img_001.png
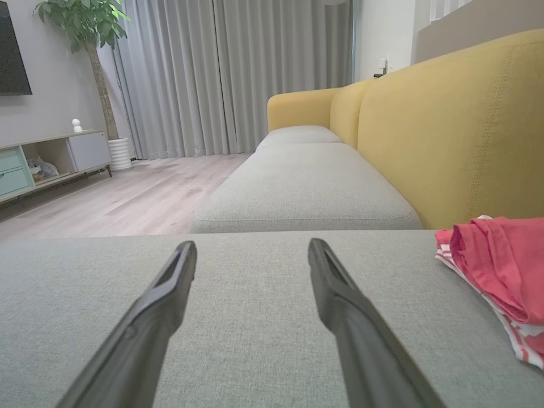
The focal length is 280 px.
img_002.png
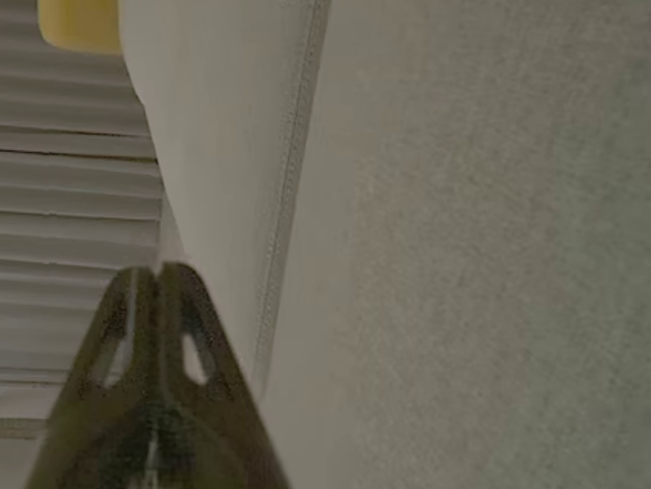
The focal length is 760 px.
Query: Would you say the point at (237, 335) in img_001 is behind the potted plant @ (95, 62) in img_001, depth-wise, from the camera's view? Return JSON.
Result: {"answer": false}
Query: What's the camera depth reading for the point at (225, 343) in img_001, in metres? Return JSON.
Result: {"answer_m": 0.23}
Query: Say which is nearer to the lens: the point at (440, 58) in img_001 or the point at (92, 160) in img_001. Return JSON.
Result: {"answer": "point at (440, 58) in img_001"}
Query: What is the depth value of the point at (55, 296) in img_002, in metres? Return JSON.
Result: {"answer_m": 3.90}
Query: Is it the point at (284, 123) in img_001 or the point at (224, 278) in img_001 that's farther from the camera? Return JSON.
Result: {"answer": "point at (284, 123) in img_001"}
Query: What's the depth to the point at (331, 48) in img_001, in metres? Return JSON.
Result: {"answer_m": 3.33}
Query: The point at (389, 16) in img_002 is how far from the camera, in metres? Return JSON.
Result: {"answer_m": 0.30}
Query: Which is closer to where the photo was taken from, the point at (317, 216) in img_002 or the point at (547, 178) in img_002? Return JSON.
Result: {"answer": "point at (547, 178) in img_002"}
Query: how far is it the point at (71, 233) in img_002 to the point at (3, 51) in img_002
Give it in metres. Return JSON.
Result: {"answer_m": 1.00}
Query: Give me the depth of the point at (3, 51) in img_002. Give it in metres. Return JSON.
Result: {"answer_m": 3.35}
